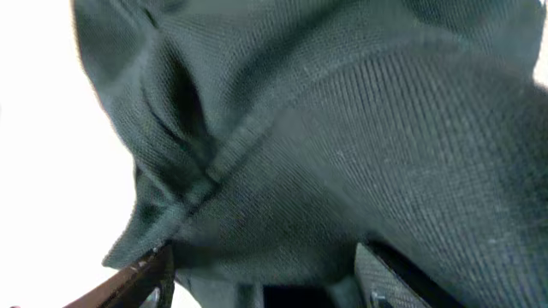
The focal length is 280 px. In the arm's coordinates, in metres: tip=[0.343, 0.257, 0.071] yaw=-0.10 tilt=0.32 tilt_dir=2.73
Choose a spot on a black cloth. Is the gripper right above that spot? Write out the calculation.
Black cloth: pixel (330, 122)
Where the gripper would land: (272, 252)
Gap right in the image ~ 0.016 m
Gap up in the image ~ 0.047 m
Image right, in the arm's axes = (cos(yaw), sin(yaw)) = (cos(-0.10), sin(-0.10)) = (0.995, -0.100)
Image up, in the arm's axes = (-sin(yaw), cos(yaw)) = (0.100, 0.995)
Move = gap right * image right + gap up * image up = 0.016 * (0.995, -0.100) + 0.047 * (0.100, 0.995) = (0.021, 0.045) m
New position = tip + move = (0.343, 0.257) + (0.021, 0.045) = (0.364, 0.302) m
Length of the move = sqrt(0.021**2 + 0.045**2) = 0.050 m
Lined up (within 0.02 m)? 0.050 >= 0.02, so no
